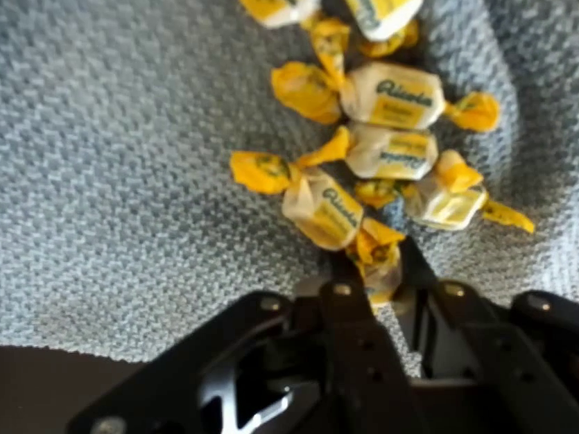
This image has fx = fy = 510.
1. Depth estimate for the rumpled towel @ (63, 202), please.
about 14.5 centimeters
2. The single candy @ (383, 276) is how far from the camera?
about 15.0 centimeters
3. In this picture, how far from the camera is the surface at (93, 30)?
about 11.6 centimeters
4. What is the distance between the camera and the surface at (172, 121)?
about 13.4 centimeters
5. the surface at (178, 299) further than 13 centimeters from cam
yes
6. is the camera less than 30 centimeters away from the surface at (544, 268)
yes
